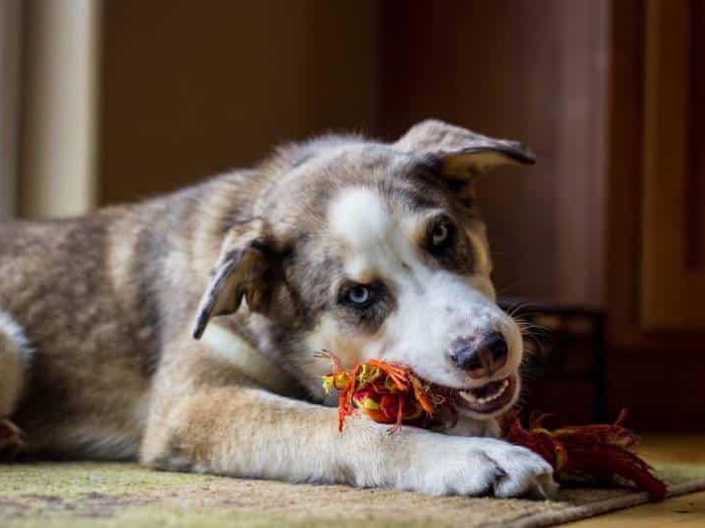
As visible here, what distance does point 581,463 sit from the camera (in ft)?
7.45

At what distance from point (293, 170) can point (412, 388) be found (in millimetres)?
690

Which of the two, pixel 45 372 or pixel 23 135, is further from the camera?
pixel 23 135

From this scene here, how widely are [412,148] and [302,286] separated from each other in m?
0.43

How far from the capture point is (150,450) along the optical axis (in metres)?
2.45

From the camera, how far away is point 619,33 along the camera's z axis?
150 inches

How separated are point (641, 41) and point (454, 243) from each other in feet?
6.00

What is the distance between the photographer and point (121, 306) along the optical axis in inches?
108

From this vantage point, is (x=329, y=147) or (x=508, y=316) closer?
(x=508, y=316)

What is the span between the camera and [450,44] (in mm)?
4341

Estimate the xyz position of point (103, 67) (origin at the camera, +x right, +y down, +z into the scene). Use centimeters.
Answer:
(-77, -60, 359)

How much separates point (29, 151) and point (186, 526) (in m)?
2.24

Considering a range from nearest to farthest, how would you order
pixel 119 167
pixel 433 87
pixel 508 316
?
pixel 508 316 < pixel 119 167 < pixel 433 87

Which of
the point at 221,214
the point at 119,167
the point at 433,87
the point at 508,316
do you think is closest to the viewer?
the point at 508,316

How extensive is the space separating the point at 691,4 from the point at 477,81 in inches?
32.1

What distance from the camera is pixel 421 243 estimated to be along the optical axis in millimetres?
2239

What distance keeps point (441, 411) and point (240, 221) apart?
2.27 ft

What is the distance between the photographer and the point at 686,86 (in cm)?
378

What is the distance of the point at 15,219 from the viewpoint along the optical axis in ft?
10.5

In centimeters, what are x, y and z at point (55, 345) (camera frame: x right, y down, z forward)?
(-70, 19, 275)

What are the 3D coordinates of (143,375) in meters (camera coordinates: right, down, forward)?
(-0.48, 0.26, 2.69)

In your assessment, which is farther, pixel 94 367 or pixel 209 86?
pixel 209 86

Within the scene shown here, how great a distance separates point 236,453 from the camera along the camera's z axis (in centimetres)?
230
